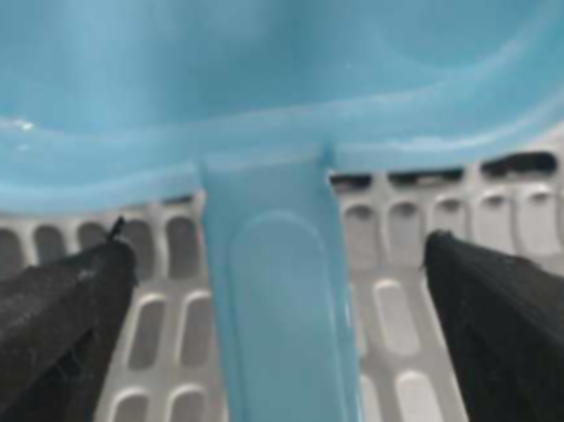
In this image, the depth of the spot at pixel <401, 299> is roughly 9.6 inches.
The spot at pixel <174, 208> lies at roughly 9.5 inches from the camera.
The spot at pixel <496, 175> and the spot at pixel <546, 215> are 0.8 inches apart.
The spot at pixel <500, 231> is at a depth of 9.7 inches.
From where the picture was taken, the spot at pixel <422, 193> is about 9.6 inches away.
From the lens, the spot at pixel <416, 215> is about 9.7 inches away.
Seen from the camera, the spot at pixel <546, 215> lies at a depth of 9.7 inches.
